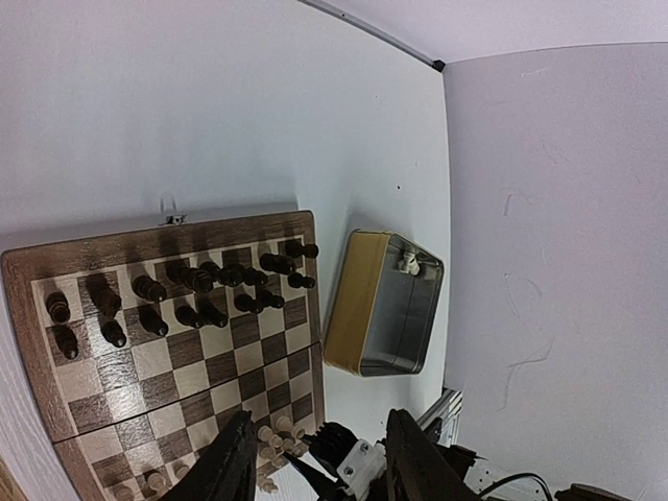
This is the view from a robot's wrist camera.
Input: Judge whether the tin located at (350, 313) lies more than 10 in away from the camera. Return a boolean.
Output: true
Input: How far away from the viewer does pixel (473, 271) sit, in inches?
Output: 27.8 in
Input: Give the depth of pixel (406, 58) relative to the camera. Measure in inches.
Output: 21.2 in
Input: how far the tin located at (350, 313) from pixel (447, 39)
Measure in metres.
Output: 0.500 m
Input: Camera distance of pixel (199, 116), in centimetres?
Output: 29.0 cm
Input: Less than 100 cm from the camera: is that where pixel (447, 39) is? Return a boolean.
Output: true
